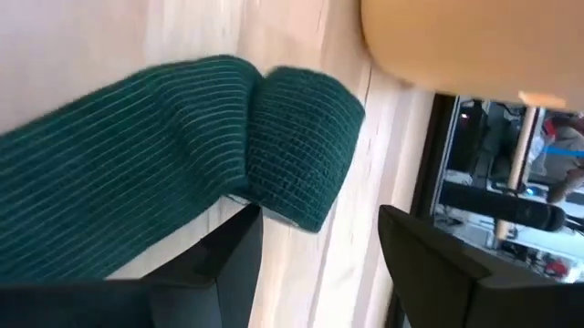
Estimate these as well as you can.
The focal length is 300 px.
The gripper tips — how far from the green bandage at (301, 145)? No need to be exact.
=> Roughly 0.03 m.
